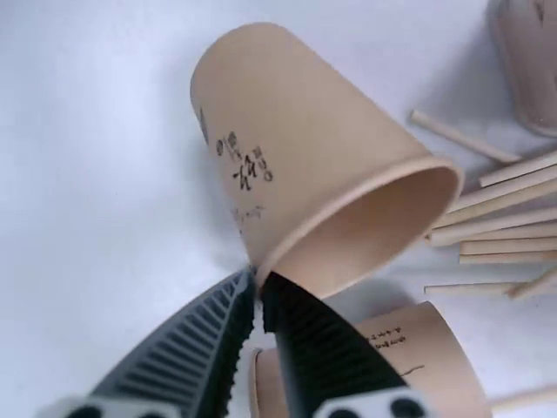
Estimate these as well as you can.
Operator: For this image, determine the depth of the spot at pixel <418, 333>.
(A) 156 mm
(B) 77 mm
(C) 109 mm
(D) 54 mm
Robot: (A) 156 mm
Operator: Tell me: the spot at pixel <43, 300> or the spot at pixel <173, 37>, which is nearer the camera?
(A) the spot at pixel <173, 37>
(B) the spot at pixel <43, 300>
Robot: (A) the spot at pixel <173, 37>
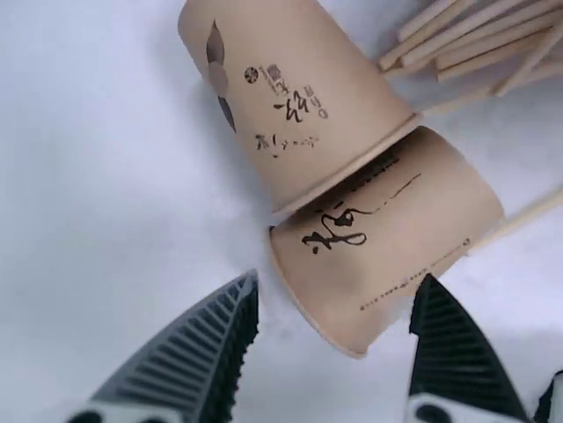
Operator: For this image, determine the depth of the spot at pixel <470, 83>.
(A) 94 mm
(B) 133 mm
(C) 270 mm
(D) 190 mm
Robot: (D) 190 mm
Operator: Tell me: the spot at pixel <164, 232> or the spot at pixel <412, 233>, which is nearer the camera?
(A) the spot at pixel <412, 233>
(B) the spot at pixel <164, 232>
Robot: (A) the spot at pixel <412, 233>
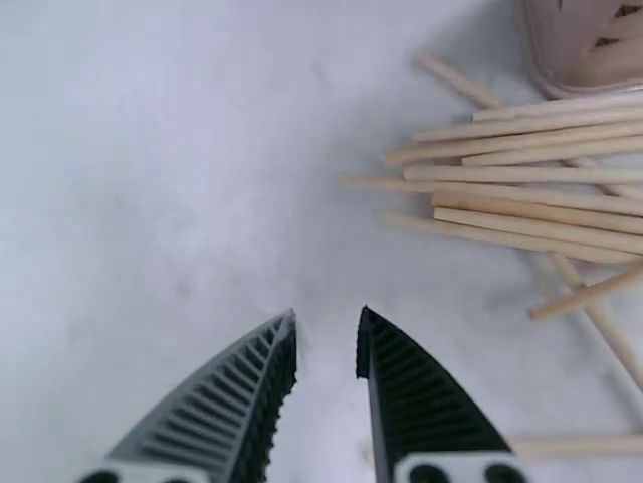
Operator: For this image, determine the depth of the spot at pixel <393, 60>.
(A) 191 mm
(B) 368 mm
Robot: (A) 191 mm
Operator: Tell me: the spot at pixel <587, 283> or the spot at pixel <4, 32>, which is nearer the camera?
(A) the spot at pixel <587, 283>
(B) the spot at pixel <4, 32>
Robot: (A) the spot at pixel <587, 283>
